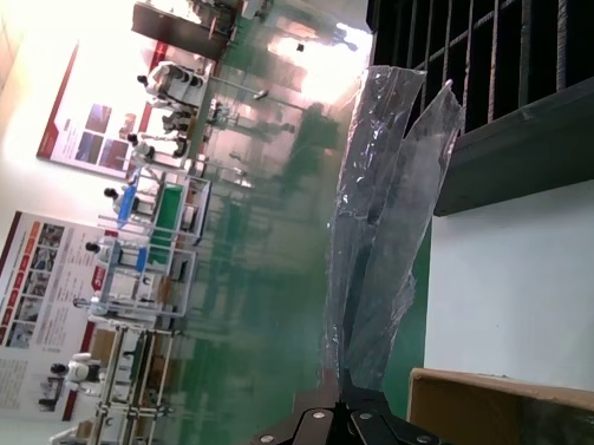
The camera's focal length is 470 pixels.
* **the spot at <203, 423> depth value:** 4.45 m
* **the spot at <71, 383> depth value:** 6.04 m
* **the spot at <84, 31> depth value:** 6.97 m
* **the spot at <167, 340> depth value:** 6.10 m
* **the spot at <452, 431> depth value:** 0.41 m
